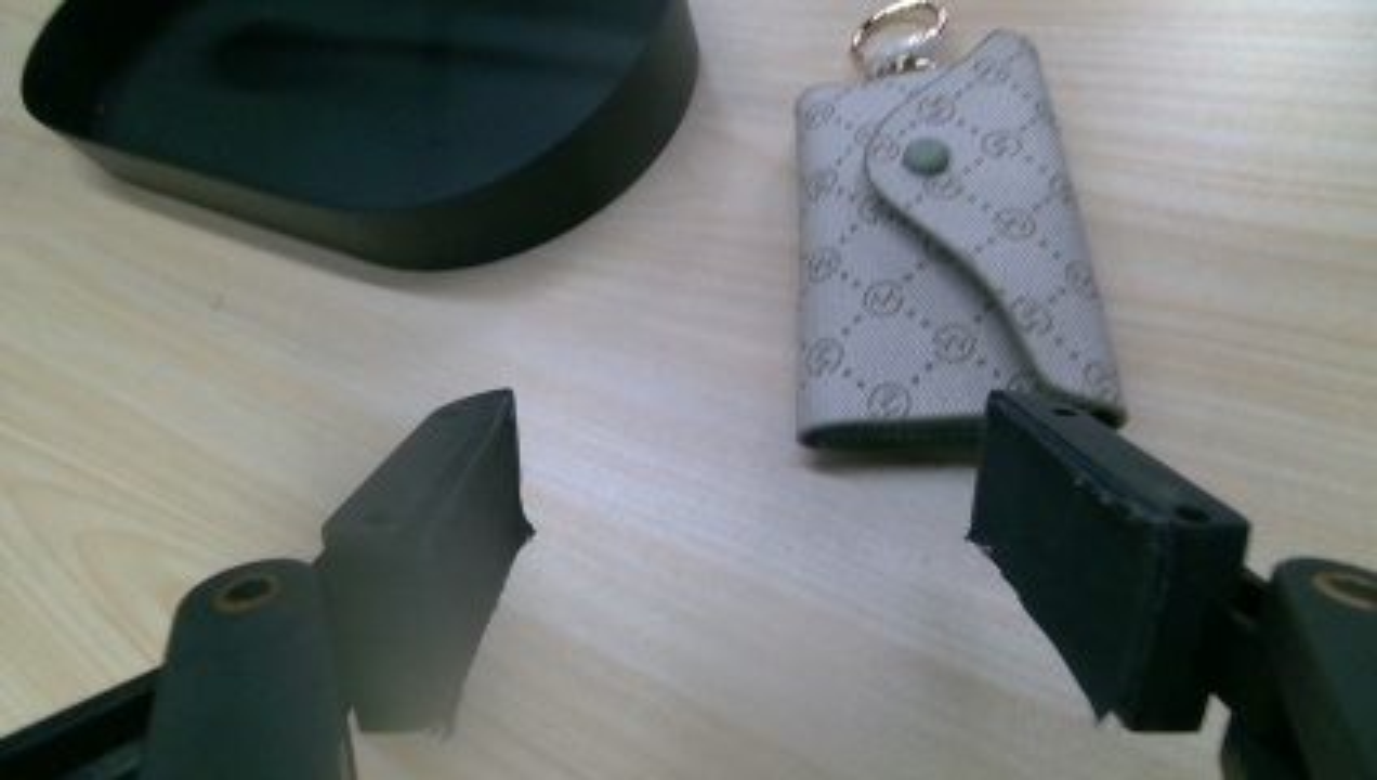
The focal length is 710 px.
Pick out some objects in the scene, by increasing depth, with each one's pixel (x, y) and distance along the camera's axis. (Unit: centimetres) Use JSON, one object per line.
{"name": "gray patterned key pouch", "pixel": [946, 261], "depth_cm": 15.5}
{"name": "black tray", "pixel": [410, 134], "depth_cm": 25.2}

